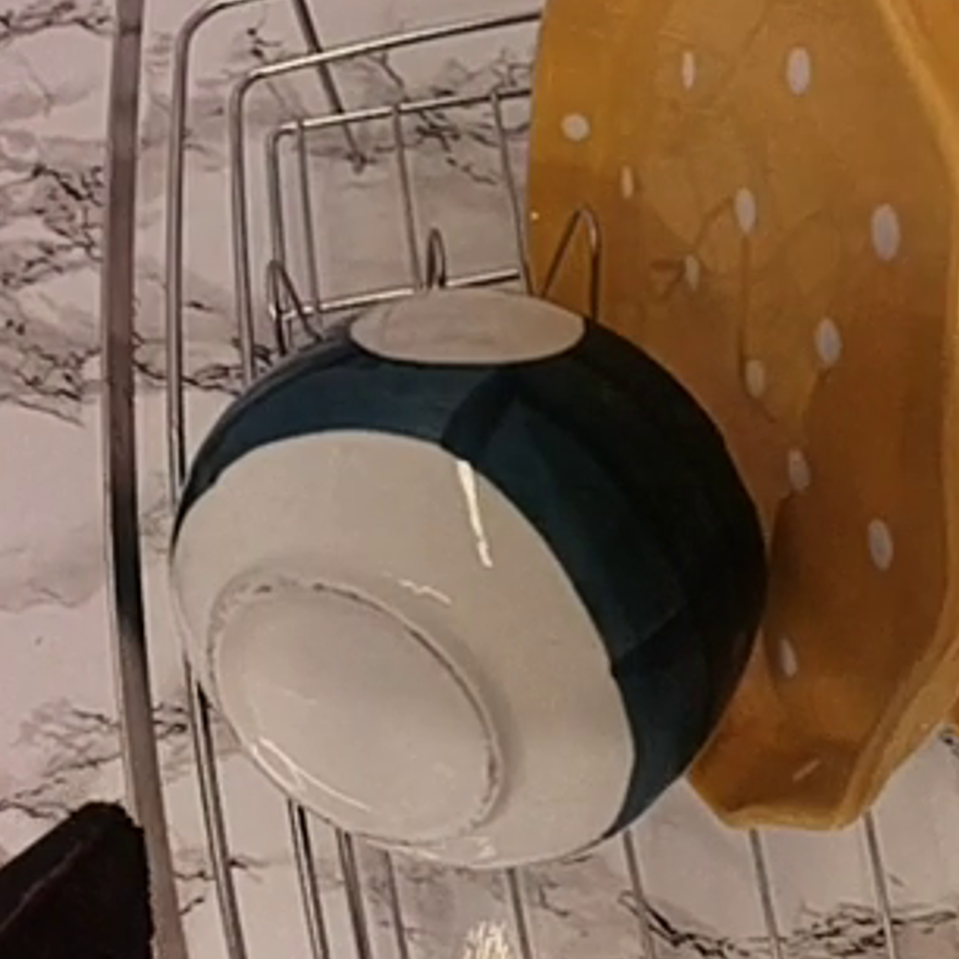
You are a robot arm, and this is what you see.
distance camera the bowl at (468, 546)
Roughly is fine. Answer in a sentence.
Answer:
The range from the camera to the bowl at (468, 546) is 16cm.
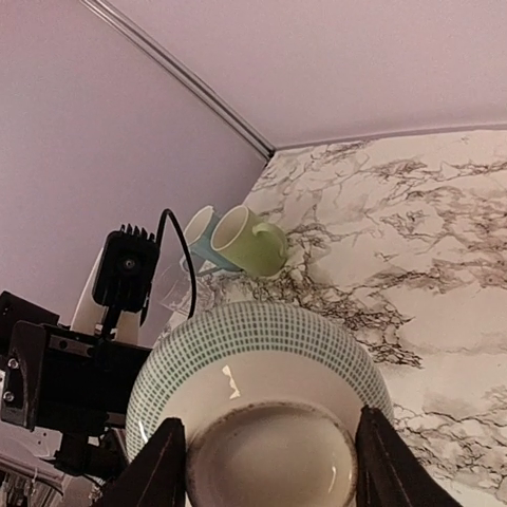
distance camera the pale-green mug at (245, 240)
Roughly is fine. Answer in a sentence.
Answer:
The range from the camera to the pale-green mug at (245, 240) is 52cm.
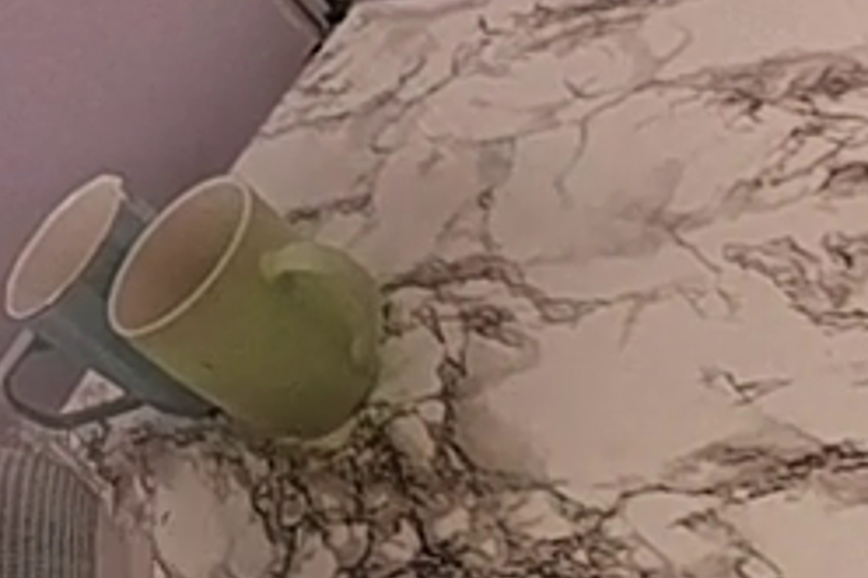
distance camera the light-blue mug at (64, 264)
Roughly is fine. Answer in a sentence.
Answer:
The range from the camera to the light-blue mug at (64, 264) is 55cm.
